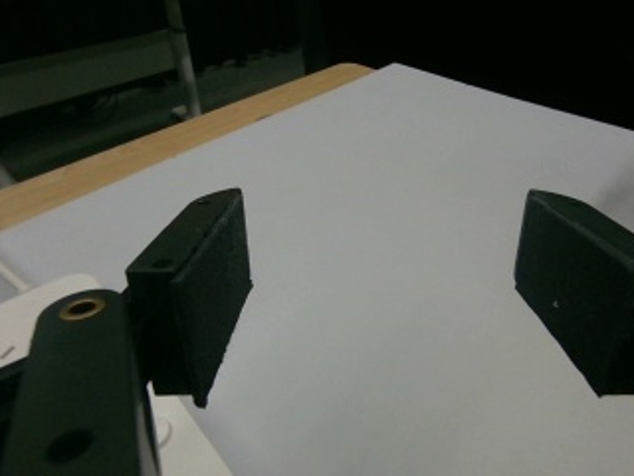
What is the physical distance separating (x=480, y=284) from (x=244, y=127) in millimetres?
328

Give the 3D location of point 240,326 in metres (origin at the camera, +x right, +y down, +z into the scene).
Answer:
(-0.049, 0.058, 0.286)

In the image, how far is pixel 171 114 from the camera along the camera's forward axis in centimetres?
214.0

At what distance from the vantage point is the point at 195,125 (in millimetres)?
534

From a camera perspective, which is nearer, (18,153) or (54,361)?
(54,361)

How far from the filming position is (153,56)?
4.650 ft

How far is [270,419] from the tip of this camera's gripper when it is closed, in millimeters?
171

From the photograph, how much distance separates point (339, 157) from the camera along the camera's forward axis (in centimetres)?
45.5

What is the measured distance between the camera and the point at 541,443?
8.70 inches

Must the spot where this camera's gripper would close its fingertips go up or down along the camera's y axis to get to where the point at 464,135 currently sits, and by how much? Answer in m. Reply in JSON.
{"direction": "up", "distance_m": 0.116}

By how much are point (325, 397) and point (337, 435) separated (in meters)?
0.023

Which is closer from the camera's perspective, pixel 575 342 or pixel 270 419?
pixel 575 342

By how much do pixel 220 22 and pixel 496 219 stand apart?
217.3 centimetres

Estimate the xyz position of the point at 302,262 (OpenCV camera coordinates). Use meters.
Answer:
(-0.011, 0.019, 0.330)

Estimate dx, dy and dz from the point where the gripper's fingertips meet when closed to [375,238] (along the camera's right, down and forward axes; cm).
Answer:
(3.5, 0.5, 24.4)

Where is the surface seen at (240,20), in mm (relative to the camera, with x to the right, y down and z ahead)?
(-385, -1107, 2225)

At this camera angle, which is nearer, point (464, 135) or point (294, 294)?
point (294, 294)

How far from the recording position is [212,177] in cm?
42.5

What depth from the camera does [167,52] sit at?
1433 millimetres

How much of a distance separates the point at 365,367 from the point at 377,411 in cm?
2.9

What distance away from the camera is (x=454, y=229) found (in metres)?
0.361

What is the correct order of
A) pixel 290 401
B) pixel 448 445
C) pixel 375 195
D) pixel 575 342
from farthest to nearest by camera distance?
pixel 375 195
pixel 290 401
pixel 448 445
pixel 575 342

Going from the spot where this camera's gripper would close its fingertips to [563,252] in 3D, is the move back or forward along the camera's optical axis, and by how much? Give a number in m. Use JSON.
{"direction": "back", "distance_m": 0.018}

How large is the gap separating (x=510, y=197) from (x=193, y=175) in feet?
1.002

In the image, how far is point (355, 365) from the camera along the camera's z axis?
261 millimetres

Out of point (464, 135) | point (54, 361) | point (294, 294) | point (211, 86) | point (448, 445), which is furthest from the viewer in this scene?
point (211, 86)

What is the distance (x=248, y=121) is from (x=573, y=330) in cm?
50.2
